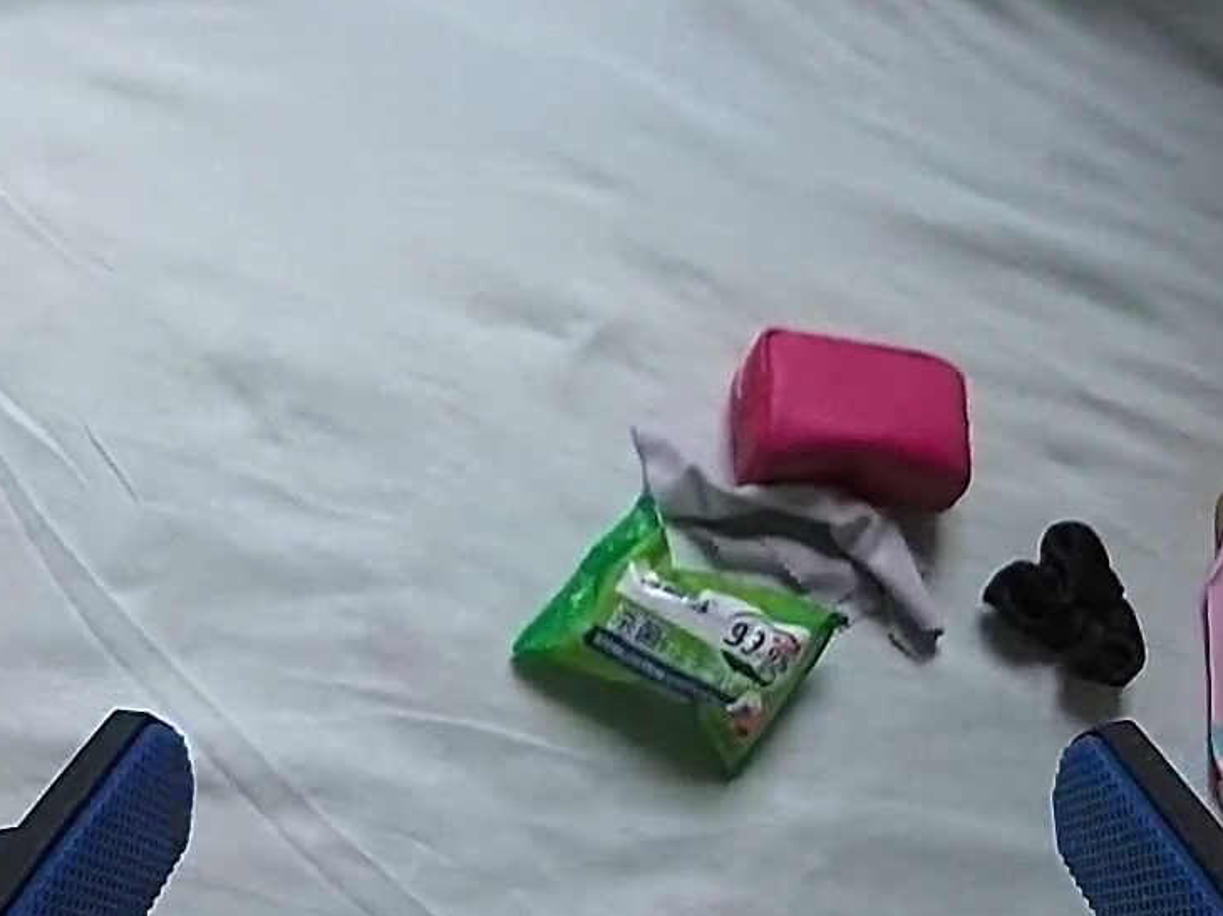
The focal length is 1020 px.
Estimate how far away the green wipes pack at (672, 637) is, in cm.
36.8
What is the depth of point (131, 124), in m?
0.401
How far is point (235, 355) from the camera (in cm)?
37.7
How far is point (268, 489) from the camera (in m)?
0.362
